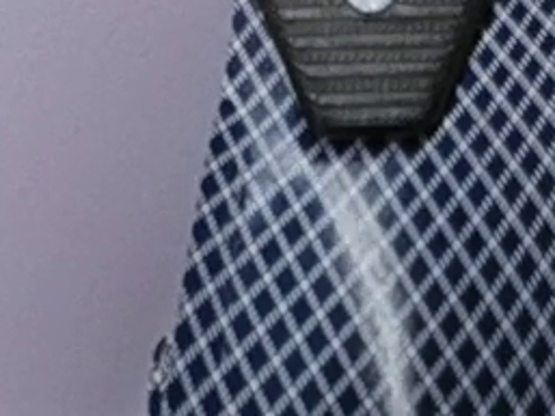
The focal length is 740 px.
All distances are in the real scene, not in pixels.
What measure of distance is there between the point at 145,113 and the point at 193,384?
1.988ft

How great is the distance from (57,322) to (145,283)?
0.290 ft

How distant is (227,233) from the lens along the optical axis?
0.253 feet

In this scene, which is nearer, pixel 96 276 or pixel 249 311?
pixel 249 311

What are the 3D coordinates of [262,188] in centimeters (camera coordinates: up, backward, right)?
(0.2, -7.9, -0.2)

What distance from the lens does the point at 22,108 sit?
23.45 inches

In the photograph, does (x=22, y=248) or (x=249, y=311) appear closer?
(x=249, y=311)

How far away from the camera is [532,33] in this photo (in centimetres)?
7.9

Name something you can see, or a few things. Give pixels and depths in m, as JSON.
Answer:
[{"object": "top card", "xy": [428, 401], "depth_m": 0.068}]

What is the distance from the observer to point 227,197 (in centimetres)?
7.9

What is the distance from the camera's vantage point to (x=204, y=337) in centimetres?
7.3

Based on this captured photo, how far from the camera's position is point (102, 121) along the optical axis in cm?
63.5

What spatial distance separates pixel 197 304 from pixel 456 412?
28mm

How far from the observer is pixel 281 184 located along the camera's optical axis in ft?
0.258

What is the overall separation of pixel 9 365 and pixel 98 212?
0.488ft

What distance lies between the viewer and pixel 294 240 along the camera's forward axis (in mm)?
76

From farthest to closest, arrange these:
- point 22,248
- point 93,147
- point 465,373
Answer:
point 93,147
point 22,248
point 465,373

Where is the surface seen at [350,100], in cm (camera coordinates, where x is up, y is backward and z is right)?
(1.2, -8.2, 0.8)
